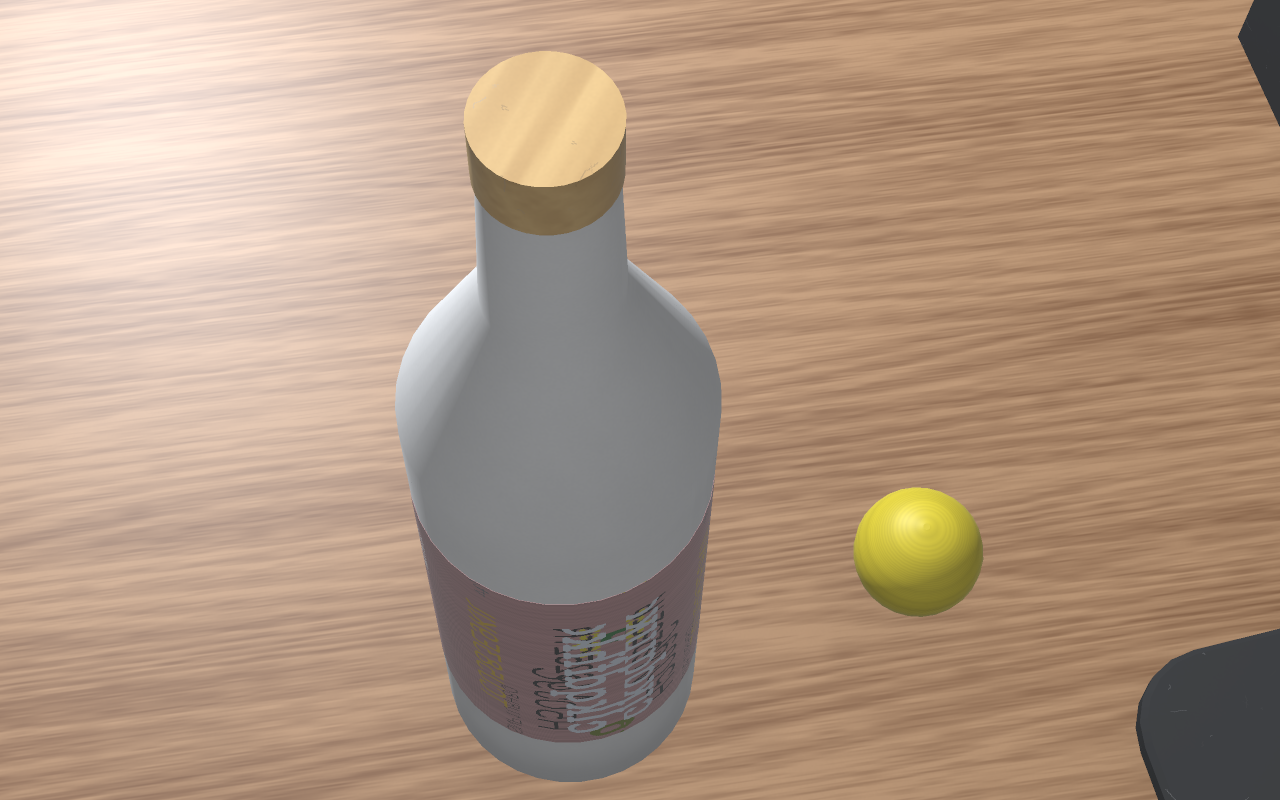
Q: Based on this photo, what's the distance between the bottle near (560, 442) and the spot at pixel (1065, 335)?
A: around 30.5 cm
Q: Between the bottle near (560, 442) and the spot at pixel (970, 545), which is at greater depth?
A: the spot at pixel (970, 545)
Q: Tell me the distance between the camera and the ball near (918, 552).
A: around 63.9 cm
